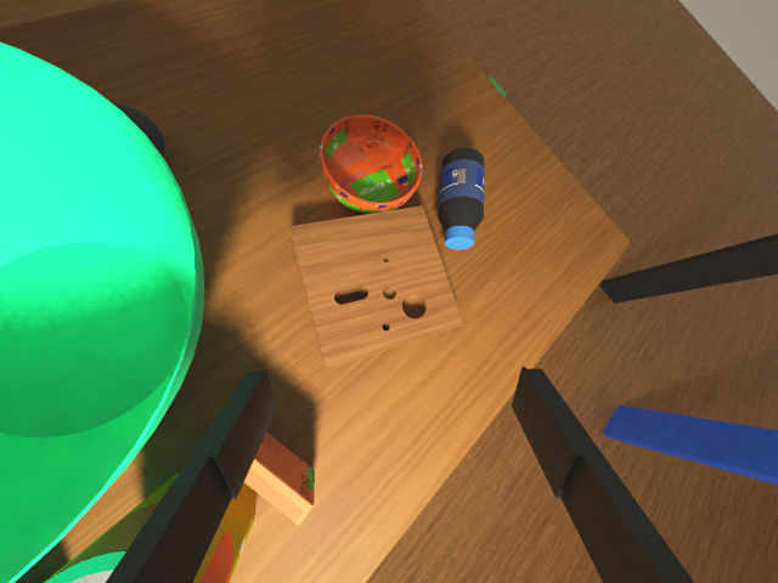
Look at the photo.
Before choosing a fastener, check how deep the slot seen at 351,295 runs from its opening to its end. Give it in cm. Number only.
2.2
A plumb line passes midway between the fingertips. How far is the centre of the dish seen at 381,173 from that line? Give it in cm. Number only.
21.3
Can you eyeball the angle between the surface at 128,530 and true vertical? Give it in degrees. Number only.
0
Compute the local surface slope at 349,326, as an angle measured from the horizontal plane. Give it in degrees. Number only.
0
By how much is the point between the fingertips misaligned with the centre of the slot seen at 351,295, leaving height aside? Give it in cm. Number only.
6.8
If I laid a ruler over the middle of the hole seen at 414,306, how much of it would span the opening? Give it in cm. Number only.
2.4
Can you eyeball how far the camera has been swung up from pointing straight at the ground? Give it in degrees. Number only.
20
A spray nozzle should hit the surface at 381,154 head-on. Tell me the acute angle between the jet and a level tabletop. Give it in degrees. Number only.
90
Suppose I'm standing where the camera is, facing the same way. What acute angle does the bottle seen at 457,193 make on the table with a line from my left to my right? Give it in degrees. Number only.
84
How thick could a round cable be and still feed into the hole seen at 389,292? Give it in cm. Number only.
1.3
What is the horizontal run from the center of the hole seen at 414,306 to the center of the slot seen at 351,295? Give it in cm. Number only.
6.1
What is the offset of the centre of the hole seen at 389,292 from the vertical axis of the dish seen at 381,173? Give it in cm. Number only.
14.2
